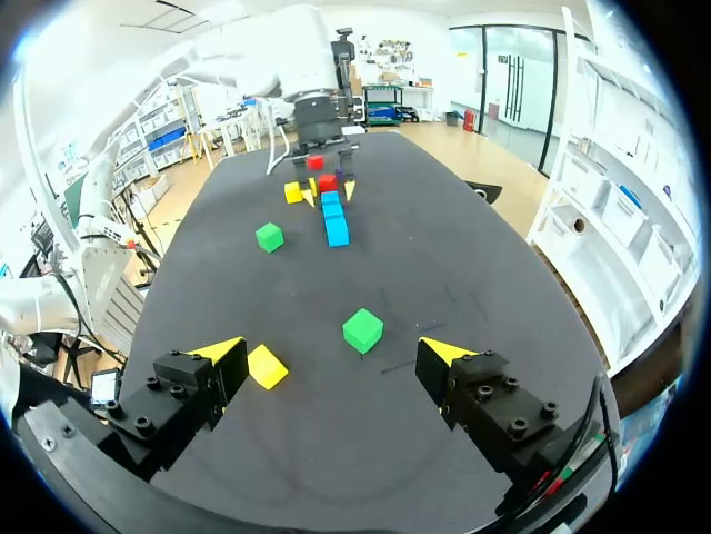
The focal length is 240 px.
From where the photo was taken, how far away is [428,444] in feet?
0.508

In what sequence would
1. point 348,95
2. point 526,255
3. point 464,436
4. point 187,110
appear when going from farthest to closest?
point 187,110, point 348,95, point 526,255, point 464,436

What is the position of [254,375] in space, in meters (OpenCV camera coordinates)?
(-0.079, 0.109, 0.191)

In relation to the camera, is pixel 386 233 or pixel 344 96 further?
pixel 344 96

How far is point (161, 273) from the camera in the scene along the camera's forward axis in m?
0.342

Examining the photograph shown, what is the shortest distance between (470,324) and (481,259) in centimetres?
12.1

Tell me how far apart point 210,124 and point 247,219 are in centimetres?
243.4

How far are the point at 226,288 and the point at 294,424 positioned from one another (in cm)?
21.1

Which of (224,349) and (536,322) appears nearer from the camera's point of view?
(224,349)

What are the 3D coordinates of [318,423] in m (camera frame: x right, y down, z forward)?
(-0.020, 0.156, 0.182)

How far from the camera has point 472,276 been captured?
0.959 ft

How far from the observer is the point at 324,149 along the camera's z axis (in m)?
0.370

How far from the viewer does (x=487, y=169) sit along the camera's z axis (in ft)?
7.526

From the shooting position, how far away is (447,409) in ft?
0.228

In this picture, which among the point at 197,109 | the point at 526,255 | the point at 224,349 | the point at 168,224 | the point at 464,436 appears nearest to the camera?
the point at 224,349

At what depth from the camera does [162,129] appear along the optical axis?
118.93 inches

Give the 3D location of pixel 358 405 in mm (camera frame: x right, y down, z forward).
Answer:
(18, 141, 193)

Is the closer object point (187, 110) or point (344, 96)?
point (344, 96)

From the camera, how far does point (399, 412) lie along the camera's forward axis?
0.184m

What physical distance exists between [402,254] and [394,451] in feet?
0.845

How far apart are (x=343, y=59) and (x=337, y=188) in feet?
7.836

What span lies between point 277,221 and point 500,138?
15.063 ft

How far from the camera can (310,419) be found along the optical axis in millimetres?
184
